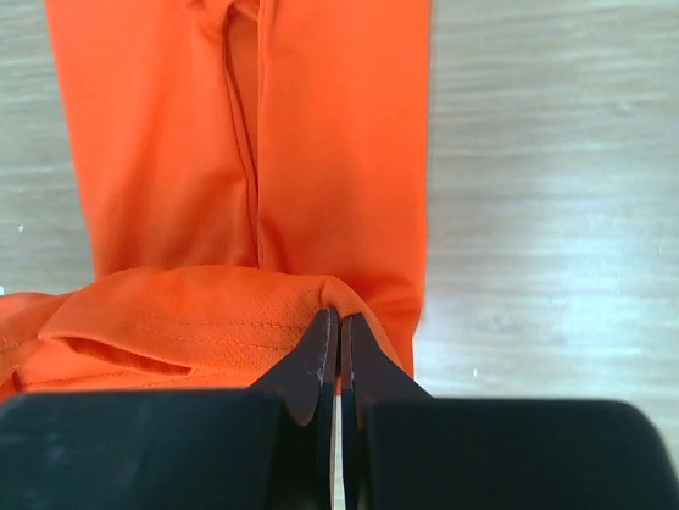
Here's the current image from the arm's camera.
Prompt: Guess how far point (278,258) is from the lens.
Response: approx. 276 millimeters

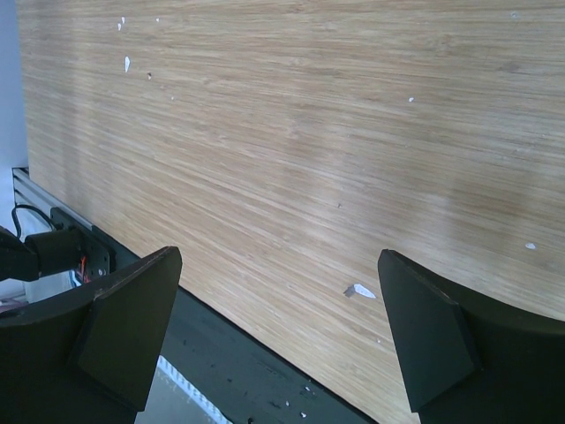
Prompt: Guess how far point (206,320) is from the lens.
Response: approx. 360 millimeters

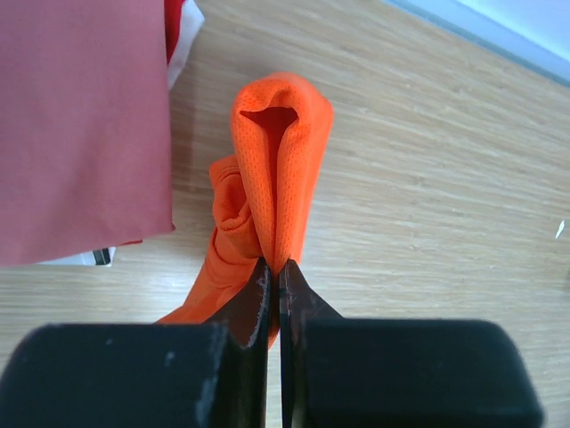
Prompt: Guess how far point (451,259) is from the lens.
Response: approx. 470 millimeters

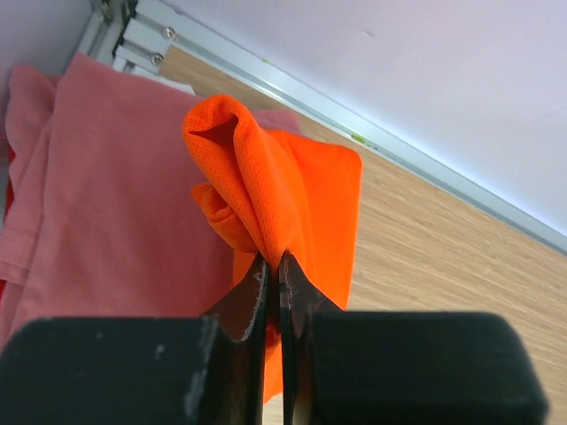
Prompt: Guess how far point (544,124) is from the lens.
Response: approx. 308 millimeters

